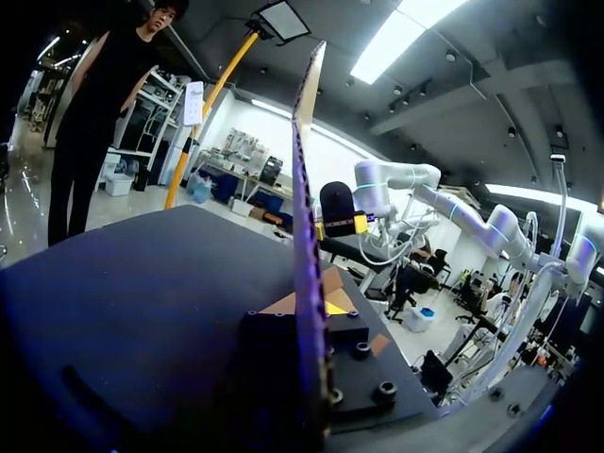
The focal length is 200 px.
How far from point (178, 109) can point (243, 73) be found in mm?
2032

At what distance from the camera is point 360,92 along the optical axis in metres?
3.261

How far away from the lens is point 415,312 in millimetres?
2048

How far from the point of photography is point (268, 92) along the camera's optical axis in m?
3.932

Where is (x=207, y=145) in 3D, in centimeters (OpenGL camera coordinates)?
(-230.1, 180.0, -411.0)

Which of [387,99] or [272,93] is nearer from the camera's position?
[387,99]

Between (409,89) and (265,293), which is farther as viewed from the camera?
(409,89)

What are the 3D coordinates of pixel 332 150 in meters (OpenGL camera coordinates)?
(0.725, 1.782, -4.763)

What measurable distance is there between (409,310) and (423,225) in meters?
1.456

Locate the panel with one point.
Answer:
[303,217]

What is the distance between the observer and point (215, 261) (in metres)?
0.395

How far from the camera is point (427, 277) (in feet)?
6.258

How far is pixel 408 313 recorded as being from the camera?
2.141 metres

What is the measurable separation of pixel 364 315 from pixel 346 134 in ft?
15.013

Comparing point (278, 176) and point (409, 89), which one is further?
point (278, 176)

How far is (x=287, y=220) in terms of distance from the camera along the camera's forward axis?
14.509 ft

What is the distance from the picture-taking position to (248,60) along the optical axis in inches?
131.01

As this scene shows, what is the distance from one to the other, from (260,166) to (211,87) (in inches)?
96.05
